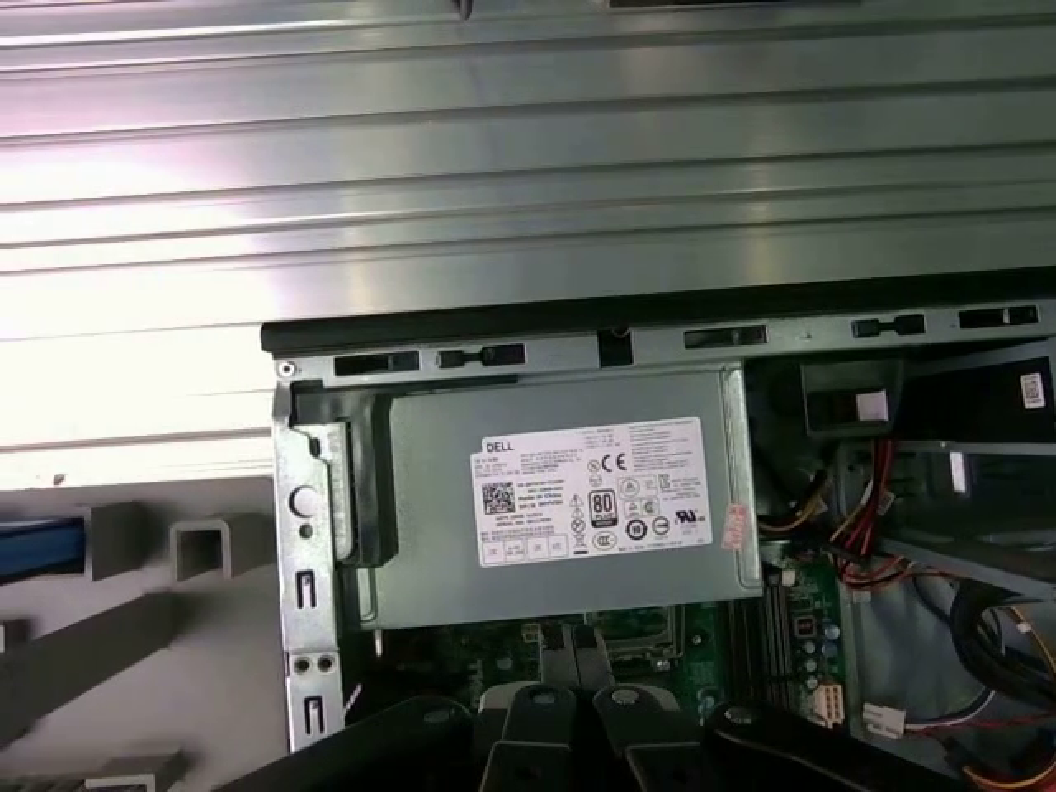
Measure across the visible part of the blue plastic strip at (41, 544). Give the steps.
Actual span ≈ 2.5 cm
Edges: (39, 521), (44, 574)
Span in the image = √((44 − 39)² + (574 − 521)²) = 53 px
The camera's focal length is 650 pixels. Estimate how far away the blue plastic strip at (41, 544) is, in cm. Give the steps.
Distance from the camera = focal length × actual span ÷ span in the image = 650 × 2.5 ÷ 53 = 30.7 cm
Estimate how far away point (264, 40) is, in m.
0.385
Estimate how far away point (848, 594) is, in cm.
36.2
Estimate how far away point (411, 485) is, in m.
0.214
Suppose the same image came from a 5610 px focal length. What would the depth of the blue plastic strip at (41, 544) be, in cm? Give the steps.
Distance from the camera = focal length × actual span ÷ span in the image = 5610 × 2.5 ÷ 53 = 264.6 cm
